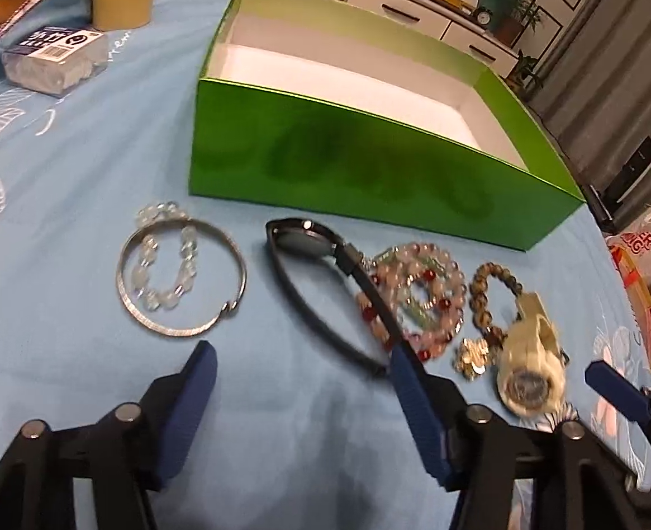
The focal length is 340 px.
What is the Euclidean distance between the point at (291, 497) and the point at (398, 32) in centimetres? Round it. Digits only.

37

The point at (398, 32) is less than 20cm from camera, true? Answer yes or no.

No.

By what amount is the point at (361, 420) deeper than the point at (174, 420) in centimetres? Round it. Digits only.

7

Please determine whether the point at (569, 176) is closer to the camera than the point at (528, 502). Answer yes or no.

No.

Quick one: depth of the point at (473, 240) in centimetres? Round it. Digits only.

24

